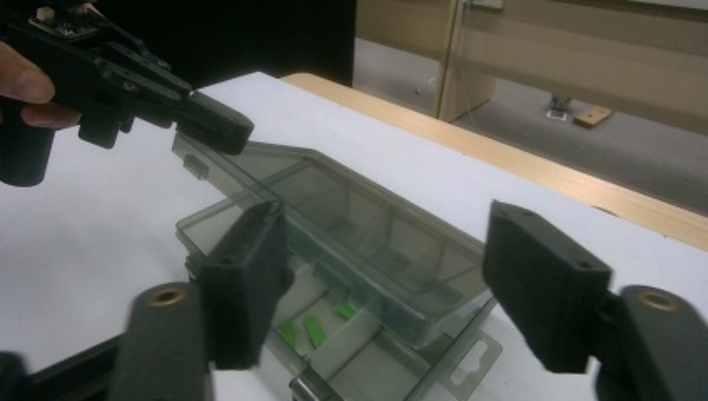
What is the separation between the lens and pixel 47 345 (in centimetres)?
23.0

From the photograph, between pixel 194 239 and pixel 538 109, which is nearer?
pixel 194 239

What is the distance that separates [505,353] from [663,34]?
1.45 meters

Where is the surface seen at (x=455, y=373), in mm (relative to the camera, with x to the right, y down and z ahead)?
(57, 95, 200)

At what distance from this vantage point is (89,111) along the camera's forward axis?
172mm

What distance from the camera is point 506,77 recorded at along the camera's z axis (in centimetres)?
160.4

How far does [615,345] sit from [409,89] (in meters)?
2.37

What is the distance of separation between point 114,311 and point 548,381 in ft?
0.95

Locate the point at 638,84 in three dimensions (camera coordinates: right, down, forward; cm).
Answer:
(101.6, -41.7, 127.6)

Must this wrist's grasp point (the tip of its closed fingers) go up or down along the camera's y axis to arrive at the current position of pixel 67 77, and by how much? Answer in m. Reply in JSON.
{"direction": "up", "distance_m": 0.066}

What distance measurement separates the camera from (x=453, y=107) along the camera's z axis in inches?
75.20

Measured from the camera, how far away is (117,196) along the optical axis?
34.9 centimetres

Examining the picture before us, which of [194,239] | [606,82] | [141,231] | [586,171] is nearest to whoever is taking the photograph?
[194,239]

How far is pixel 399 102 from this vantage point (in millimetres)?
2121

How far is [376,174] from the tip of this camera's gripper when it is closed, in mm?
280

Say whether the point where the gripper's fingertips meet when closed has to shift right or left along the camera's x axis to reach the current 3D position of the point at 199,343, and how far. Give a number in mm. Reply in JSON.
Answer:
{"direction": "left", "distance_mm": 32}

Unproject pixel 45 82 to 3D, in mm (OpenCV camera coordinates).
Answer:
(-140, -55, 165)

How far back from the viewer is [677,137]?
1.89 metres

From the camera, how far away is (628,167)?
1.65m

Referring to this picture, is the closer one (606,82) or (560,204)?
(560,204)

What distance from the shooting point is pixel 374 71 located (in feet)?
8.38

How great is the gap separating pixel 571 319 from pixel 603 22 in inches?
62.66

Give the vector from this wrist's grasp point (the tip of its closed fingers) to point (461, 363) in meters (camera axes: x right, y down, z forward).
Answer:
(0.054, 0.085, 0.095)

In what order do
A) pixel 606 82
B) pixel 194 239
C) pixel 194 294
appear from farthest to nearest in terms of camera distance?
pixel 606 82, pixel 194 239, pixel 194 294

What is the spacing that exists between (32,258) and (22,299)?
0.04 m

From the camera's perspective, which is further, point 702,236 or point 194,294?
point 702,236

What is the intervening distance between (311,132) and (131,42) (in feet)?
0.84
